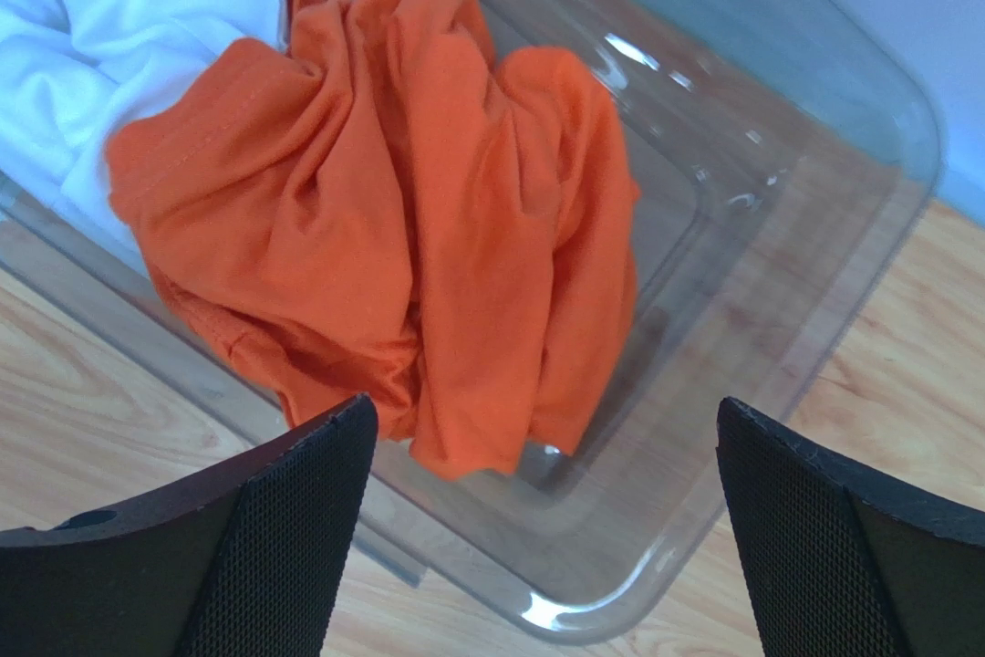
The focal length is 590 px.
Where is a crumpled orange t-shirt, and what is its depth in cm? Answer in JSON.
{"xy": [394, 233], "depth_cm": 25.1}
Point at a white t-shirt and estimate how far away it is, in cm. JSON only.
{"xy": [67, 81], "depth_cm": 24.2}
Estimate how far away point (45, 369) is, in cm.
29.3
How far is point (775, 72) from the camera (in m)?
0.35
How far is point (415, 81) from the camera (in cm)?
25.1
